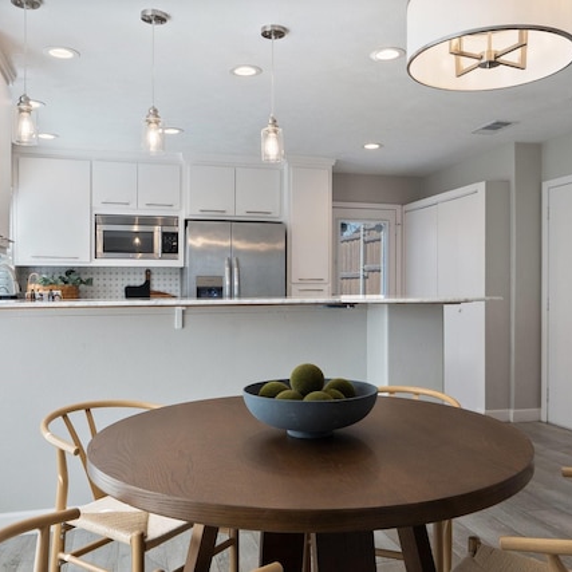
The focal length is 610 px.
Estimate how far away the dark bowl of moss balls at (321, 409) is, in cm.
134.4
